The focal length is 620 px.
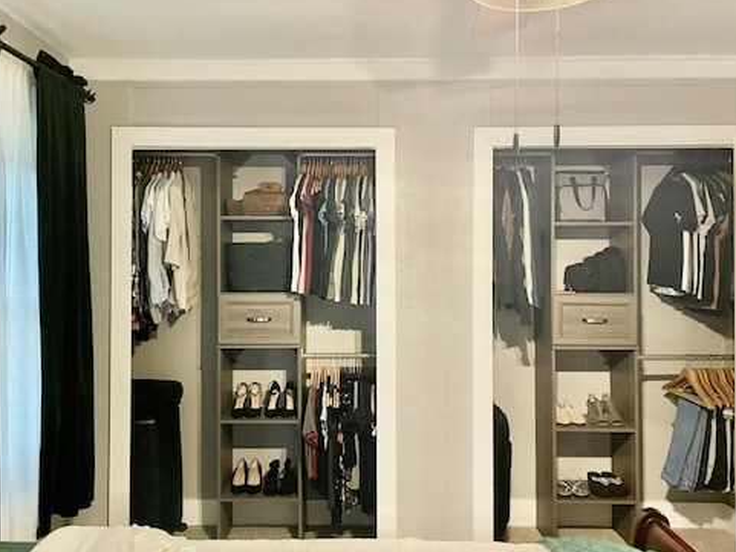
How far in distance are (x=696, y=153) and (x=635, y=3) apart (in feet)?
5.11

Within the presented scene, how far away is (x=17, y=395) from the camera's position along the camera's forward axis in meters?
2.15

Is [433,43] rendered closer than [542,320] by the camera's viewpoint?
Yes

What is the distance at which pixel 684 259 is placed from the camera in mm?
3213

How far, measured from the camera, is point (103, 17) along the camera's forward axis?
2.24m

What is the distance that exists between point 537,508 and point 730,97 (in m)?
2.36

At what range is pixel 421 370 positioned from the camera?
2804mm

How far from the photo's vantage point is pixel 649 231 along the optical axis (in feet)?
11.1

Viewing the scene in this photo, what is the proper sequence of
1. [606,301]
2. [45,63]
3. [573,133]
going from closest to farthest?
1. [45,63]
2. [573,133]
3. [606,301]

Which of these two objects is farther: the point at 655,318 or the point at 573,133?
the point at 655,318

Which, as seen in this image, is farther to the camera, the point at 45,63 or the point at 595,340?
the point at 595,340

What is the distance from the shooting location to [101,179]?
275 centimetres

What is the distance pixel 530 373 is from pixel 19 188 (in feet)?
9.15

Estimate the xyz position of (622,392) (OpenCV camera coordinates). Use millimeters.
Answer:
(1401, 641, 3501)

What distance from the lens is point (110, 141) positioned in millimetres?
2749

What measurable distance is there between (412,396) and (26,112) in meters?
1.94

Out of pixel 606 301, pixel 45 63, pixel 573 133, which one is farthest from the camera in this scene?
pixel 606 301

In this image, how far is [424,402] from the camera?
9.20 feet

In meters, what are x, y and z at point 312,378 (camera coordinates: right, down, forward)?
(-0.30, 0.56, 3.37)

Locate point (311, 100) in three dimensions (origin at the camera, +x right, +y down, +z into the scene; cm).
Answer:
(-26, -80, 277)

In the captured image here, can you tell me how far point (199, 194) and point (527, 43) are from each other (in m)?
1.94

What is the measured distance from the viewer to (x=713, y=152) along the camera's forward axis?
3334 mm

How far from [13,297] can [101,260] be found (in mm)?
644
